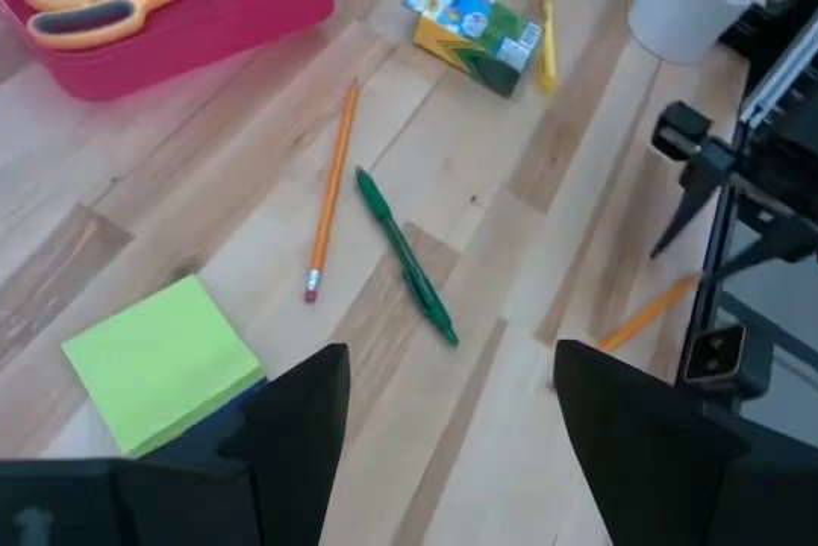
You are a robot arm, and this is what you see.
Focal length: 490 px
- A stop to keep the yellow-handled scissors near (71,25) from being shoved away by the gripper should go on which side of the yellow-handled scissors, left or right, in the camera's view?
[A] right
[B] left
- [B] left
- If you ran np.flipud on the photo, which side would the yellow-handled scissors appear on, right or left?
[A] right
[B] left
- [B] left
